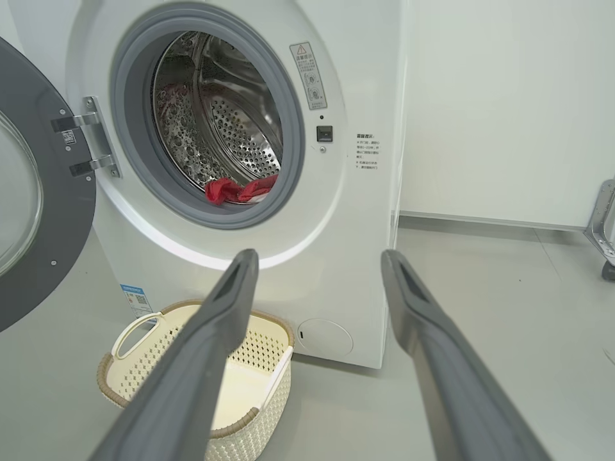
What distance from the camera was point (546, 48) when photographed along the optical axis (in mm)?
758

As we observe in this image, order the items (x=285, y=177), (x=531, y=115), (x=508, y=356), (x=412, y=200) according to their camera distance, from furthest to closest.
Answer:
(x=412, y=200) → (x=531, y=115) → (x=508, y=356) → (x=285, y=177)

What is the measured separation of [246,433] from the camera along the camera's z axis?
40.9cm

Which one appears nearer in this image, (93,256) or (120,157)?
(120,157)

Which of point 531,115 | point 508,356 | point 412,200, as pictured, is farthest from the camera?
point 412,200

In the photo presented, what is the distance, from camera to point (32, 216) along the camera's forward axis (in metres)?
0.445

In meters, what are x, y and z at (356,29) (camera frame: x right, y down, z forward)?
(0.054, -0.221, 0.359)

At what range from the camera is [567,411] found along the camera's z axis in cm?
49.9

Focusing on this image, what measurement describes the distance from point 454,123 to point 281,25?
2.197 feet

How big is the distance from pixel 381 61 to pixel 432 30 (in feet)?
1.953

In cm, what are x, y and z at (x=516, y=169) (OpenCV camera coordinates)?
(59.1, -17.4, 89.5)

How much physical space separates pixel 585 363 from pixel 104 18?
1.009m

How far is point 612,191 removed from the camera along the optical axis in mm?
842

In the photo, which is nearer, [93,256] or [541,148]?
[541,148]

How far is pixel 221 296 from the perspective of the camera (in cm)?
8.7

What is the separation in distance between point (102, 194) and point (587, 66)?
1104 millimetres

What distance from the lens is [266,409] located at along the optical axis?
1.389 ft

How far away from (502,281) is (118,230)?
3.033 ft

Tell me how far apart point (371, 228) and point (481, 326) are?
0.446 m

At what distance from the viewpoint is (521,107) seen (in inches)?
32.49

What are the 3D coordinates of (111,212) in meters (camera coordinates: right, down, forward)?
(-0.366, -0.034, 0.585)

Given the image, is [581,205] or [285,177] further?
[581,205]

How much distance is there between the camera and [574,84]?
0.770 metres
